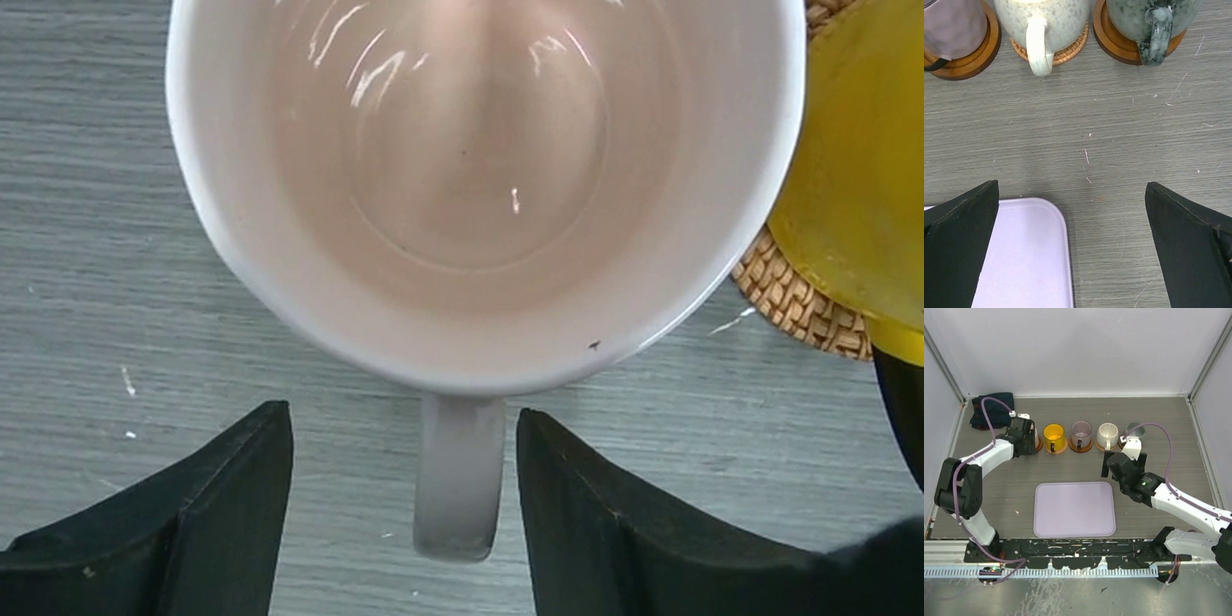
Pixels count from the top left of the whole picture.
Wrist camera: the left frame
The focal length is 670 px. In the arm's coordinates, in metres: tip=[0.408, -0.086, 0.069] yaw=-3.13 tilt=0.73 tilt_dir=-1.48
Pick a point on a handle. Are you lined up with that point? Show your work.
Handle: pixel (463, 476)
Spot straight below the gripper: (414, 373)
Offset right in the image ≈ 0.013 m
Offset up in the image ≈ 0.000 m
Image right, in the arm's axes = (cos(yaw), sin(yaw)) = (cos(-3.13), sin(-3.13)) = (-1.000, -0.012)
Image up, in the arm's axes = (-sin(yaw), cos(yaw)) = (0.012, -1.000)
Move = offset right · image right + offset up · image up = 0.013 · (-1.000, -0.012) + 0.000 · (0.012, -1.000) = (-0.013, 0.000) m
Goal = tip + move = (0.408, -0.086) + (-0.013, 0.000) = (0.395, -0.086) m
Distance to move = √((-0.013)² + 0.000²) = 0.013 m
Lined up (within 0.02 m)? 0.013 < 0.02, so yes
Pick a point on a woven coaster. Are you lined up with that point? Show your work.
Woven coaster: pixel (795, 295)
Spot straight below the gripper: (414, 373)
Offset right in the image ≈ 0.104 m
Offset up in the image ≈ 0.026 m
Image right, in the arm's axes = (cos(yaw), sin(yaw)) = (cos(-3.13), sin(-3.13)) = (-1.000, -0.012)
Image up, in the arm's axes = (-sin(yaw), cos(yaw)) = (0.012, -1.000)
Move = offset right · image right + offset up · image up = 0.104 · (-1.000, -0.012) + 0.026 · (0.012, -1.000) = (-0.104, -0.027) m
Goal = tip + move = (0.408, -0.086) + (-0.104, -0.027) = (0.304, -0.113) m
Distance to move = √((-0.104)² + (-0.027)²) = 0.107 m
Lined up (within 0.02 m)? 0.107 ≥ 0.02, so no
